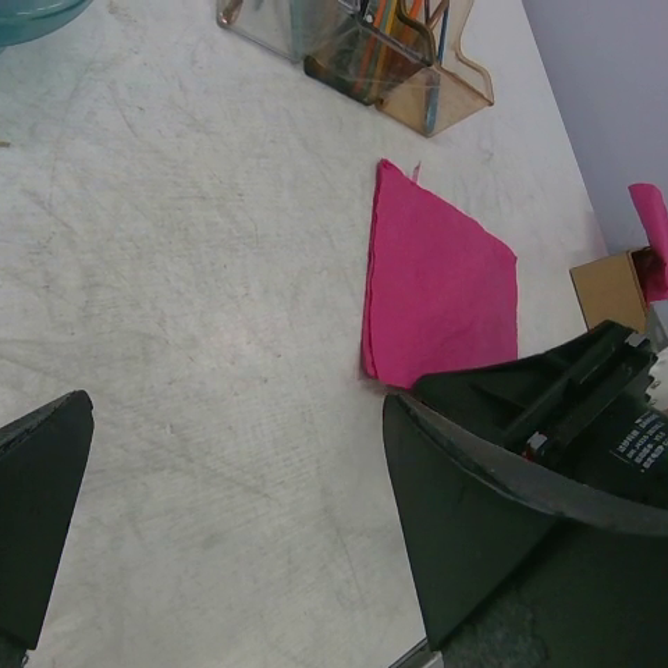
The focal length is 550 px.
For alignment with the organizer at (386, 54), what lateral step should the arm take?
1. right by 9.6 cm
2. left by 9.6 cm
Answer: 1
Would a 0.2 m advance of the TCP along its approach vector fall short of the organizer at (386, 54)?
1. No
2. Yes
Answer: 2
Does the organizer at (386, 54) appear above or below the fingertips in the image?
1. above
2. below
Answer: 1
